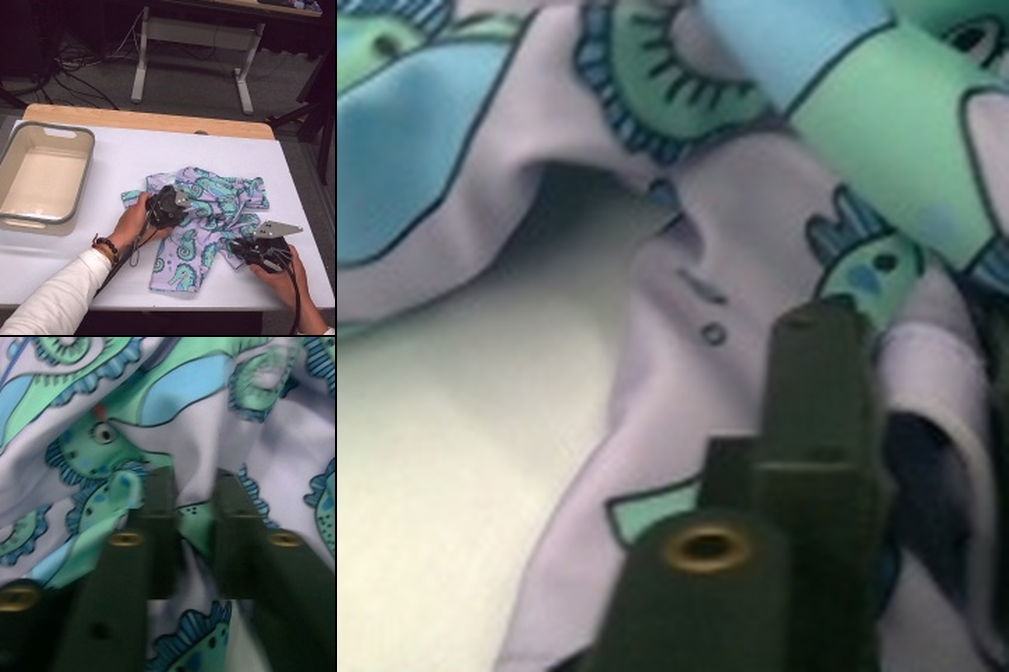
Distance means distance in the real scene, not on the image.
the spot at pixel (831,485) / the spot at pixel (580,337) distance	2.0 in.
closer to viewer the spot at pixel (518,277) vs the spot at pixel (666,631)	The spot at pixel (666,631).
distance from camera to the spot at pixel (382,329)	5.0 in.
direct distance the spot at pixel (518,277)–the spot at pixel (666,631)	2.7 in.
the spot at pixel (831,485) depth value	2.8 in.
